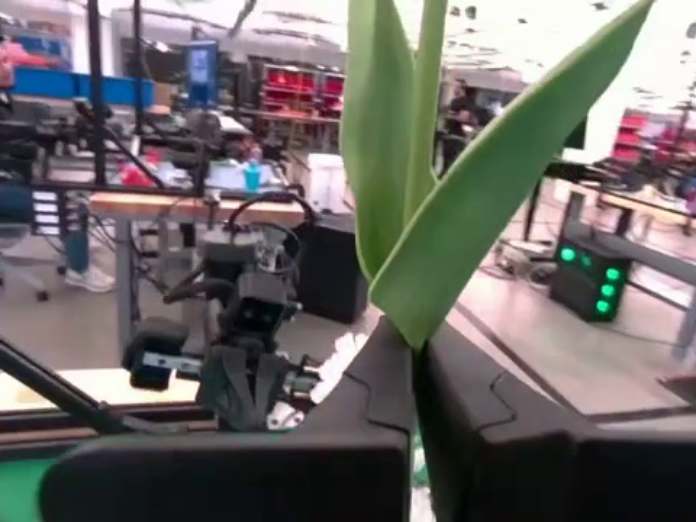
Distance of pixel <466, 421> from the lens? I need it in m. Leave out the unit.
0.06
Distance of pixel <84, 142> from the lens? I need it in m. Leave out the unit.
2.01
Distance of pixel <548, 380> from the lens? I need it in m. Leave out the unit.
2.37
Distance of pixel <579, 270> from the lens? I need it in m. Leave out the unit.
3.23
